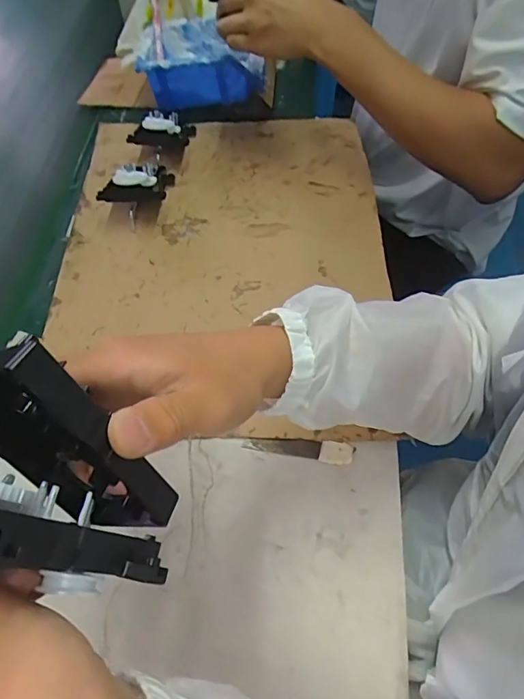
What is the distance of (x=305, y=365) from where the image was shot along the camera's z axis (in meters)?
0.28

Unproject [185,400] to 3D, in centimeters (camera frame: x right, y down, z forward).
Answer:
(-3.4, 2.3, 21.0)

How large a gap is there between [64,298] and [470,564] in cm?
47.6

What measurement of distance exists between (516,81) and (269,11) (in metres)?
0.28

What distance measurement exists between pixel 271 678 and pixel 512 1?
0.63 meters

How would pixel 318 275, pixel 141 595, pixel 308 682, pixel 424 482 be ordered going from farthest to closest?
pixel 318 275 → pixel 424 482 → pixel 141 595 → pixel 308 682

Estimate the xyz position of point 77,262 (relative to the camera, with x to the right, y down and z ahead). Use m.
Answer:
(-0.227, -0.107, 0.575)

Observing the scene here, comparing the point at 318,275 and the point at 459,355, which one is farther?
the point at 318,275

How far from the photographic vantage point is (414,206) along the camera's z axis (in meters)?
0.71

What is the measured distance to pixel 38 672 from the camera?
14.8 cm

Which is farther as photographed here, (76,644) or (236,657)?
(236,657)

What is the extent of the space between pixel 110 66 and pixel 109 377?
87.5 centimetres

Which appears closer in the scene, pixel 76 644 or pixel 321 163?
pixel 76 644

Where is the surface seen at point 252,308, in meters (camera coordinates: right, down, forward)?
(-0.010, -0.046, 0.521)

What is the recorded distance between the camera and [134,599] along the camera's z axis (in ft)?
1.19

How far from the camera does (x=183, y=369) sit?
23.5cm

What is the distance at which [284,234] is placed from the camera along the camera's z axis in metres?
0.58

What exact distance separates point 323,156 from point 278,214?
13.9 cm

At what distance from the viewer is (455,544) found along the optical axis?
15.19 inches

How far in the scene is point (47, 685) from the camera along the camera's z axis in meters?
0.15

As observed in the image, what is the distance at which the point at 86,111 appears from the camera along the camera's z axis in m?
0.81

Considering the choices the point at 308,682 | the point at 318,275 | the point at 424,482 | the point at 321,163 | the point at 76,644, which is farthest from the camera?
the point at 321,163

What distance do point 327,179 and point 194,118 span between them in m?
0.28
